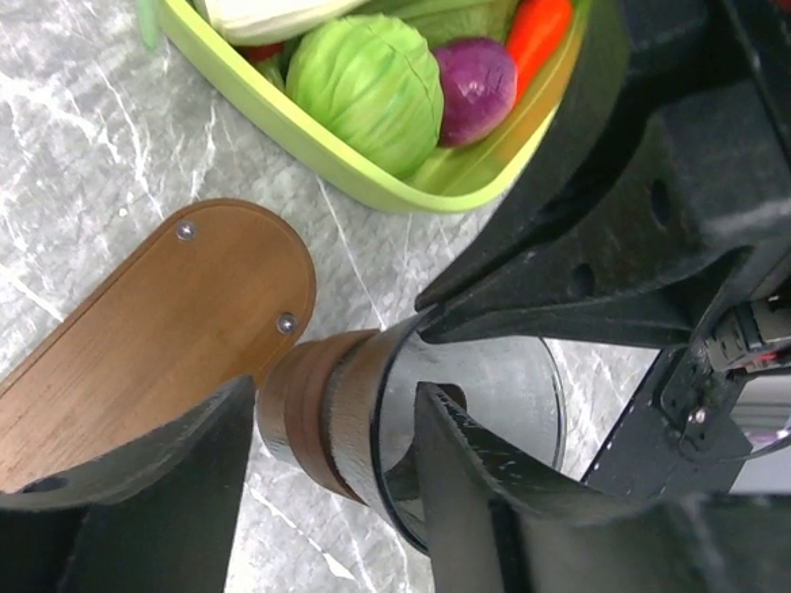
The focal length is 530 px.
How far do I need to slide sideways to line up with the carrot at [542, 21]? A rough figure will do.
14 cm to the right
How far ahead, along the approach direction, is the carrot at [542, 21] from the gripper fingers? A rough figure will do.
35 cm
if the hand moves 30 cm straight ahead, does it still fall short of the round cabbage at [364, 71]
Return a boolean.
false
